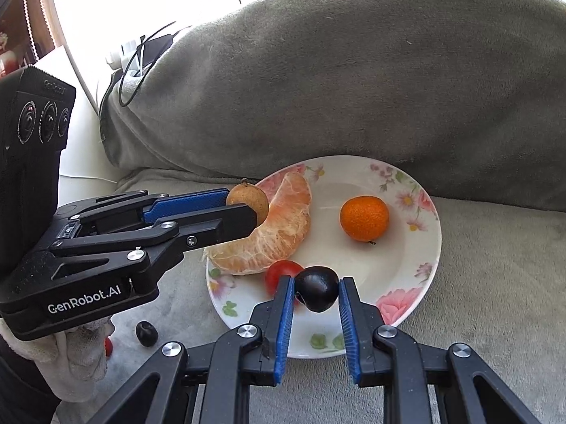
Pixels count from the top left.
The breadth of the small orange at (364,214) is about 3.6 cm.
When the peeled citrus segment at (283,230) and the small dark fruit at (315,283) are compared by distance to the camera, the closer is the small dark fruit.
